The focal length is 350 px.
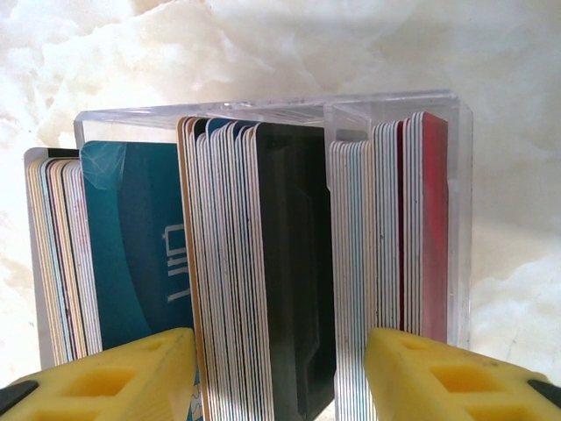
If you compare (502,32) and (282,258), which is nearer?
(282,258)

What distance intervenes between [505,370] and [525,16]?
0.124 meters

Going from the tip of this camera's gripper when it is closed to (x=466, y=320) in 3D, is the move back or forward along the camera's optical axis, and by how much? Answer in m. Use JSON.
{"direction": "forward", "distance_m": 0.047}

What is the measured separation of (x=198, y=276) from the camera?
89mm

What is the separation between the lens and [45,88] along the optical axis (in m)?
0.163

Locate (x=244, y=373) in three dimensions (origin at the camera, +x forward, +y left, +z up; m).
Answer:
(0.088, 0.009, -0.041)

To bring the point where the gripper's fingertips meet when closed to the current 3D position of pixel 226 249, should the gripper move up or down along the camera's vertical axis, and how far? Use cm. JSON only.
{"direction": "up", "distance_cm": 2.7}

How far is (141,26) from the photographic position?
0.490 feet

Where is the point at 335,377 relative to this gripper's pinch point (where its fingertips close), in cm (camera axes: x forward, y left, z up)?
(0.5, -1.5, -1.2)

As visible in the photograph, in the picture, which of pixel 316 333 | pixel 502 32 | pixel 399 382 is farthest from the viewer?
pixel 502 32

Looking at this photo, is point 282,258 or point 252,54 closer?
point 282,258

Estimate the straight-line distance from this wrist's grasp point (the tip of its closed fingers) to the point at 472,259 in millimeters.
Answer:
90

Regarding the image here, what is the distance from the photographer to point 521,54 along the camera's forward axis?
0.124 metres

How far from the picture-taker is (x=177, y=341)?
81 mm

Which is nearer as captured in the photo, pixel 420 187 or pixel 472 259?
pixel 420 187

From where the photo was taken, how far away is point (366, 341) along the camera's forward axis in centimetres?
9.4

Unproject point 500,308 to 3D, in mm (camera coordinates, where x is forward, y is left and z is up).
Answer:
(138, -89, -38)

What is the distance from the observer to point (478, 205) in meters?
0.134

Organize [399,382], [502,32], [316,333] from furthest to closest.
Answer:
[502,32], [316,333], [399,382]

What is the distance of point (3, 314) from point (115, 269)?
0.159 metres

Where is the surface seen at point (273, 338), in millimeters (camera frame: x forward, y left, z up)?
(87, 2, -31)

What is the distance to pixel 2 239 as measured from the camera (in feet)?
0.591

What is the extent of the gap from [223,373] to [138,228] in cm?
4.3

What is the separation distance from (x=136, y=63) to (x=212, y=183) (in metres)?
0.104

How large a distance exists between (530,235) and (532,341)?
0.044 metres

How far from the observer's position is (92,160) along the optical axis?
0.079m

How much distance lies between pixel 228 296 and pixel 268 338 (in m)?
0.014
